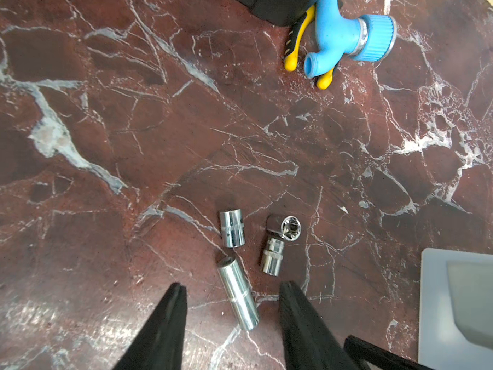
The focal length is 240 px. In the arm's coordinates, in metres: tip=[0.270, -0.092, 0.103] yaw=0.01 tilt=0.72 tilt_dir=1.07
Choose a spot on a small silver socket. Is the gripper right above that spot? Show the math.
Small silver socket: at (272, 255)
Where the gripper would land: (183, 246)
Error right in the image ≈ 0.067 m
Error up in the image ≈ -0.010 m
Image right, in the arm's axes = (cos(yaw), sin(yaw)) = (cos(0.01), sin(0.01)) = (1.000, 0.010)
Image up, in the arm's axes = (-sin(yaw), cos(yaw)) = (-0.010, 1.000)
Move = error right × image right + error up × image up = 0.067 × (1.000, 0.010) + (-0.010) × (-0.010, 1.000) = (0.067, -0.009) m
New position = tip + move = (0.270, -0.092) + (0.067, -0.009) = (0.337, -0.101) m
Distance to move = √(0.067² + (-0.009)²) = 0.068 m
Lined up (within 0.02 m)? 0.068 ≥ 0.02, so no
